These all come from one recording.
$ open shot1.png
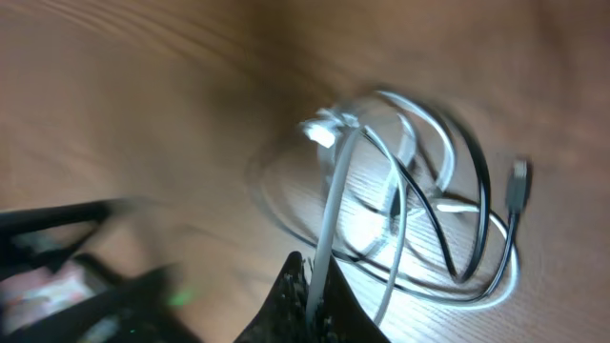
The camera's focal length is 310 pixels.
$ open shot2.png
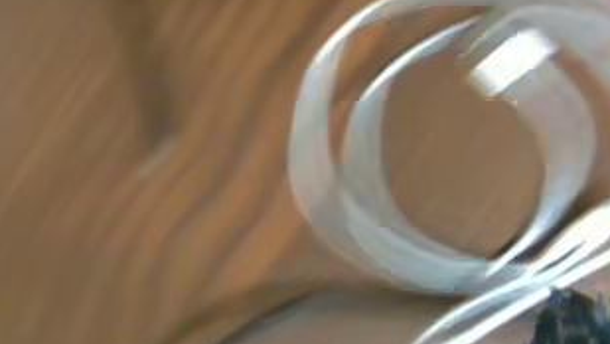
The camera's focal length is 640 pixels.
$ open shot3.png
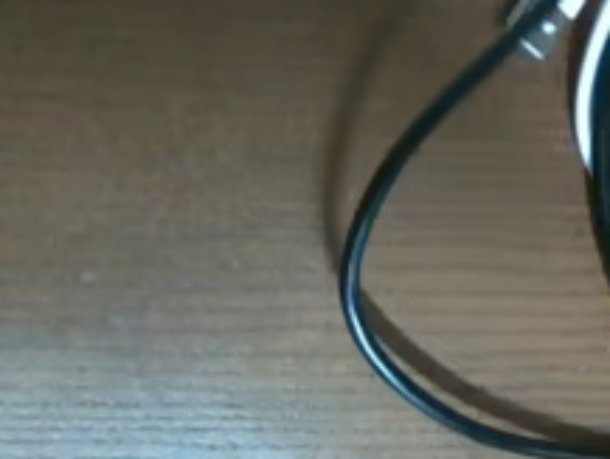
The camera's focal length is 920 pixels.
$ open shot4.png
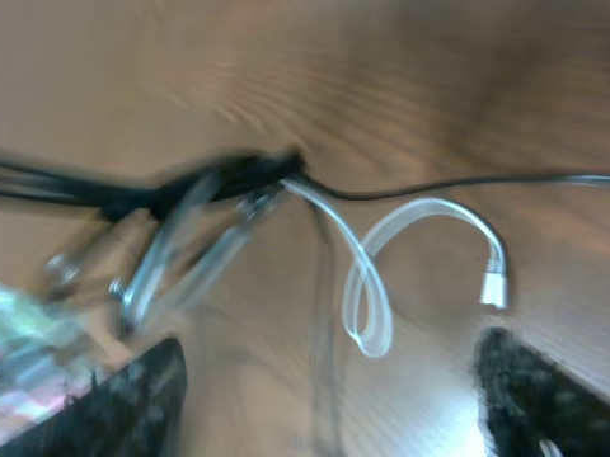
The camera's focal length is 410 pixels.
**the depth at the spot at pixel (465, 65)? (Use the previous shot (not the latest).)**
0.213 m

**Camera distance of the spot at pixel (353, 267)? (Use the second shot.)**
0.273 m

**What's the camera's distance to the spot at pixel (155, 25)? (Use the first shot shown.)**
0.315 m

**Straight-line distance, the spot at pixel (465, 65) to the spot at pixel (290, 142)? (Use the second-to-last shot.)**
0.045 m

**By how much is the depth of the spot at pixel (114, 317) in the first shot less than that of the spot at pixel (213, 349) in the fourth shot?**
0.259 m

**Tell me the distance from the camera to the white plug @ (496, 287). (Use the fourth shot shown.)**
0.221 m

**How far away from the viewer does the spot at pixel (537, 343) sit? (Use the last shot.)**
0.200 m

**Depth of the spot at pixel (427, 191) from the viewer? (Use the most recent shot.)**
0.264 m

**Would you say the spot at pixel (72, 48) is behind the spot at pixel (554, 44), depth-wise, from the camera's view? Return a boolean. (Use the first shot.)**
true

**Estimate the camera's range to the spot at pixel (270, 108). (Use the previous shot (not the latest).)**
0.204 m

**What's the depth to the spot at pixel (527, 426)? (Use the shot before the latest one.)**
0.217 m

